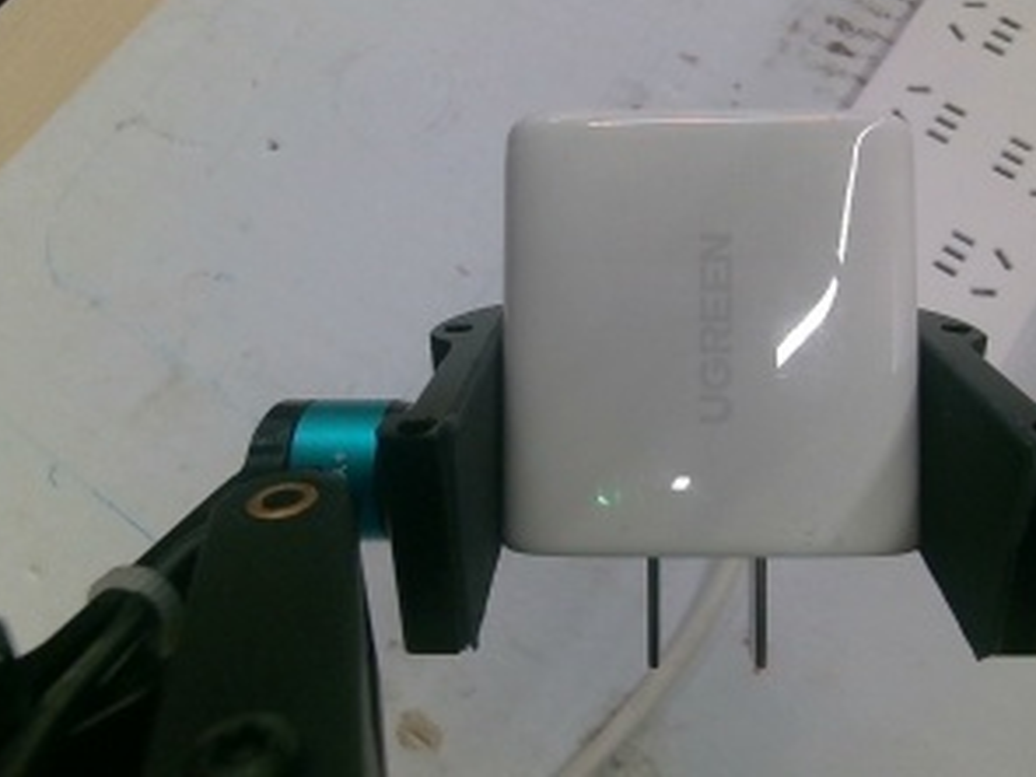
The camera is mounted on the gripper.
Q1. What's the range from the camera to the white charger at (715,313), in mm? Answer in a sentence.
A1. The distance between the lens and the white charger at (715,313) is 94mm.

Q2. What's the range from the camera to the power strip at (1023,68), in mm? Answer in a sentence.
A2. The distance between the lens and the power strip at (1023,68) is 266mm.

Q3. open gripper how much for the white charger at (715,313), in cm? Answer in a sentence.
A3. The width across the white charger at (715,313) works out to 5.2cm.

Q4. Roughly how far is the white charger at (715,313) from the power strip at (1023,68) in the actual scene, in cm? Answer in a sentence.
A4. The Euclidean distance from the white charger at (715,313) to the power strip at (1023,68) measures 23.6cm.

